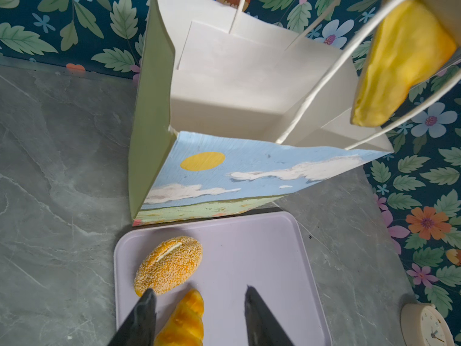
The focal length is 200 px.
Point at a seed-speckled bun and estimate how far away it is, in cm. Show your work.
Pixel: (174, 260)
Endpoints: (152, 251), (181, 283)
Apparent size = sqrt((181 - 152)^2 + (283 - 251)^2) = 43 px
True size ≈ 5.9 cm
Depth = focal length * true size / apparent size = 200 * 5.9 / 43 = 27.4 cm
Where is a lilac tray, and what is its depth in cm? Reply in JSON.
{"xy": [254, 252], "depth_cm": 40.1}
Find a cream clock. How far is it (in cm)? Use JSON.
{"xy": [428, 336], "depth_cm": 47.1}
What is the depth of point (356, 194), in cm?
60.0
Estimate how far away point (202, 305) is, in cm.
31.4
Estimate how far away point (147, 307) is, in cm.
8.0
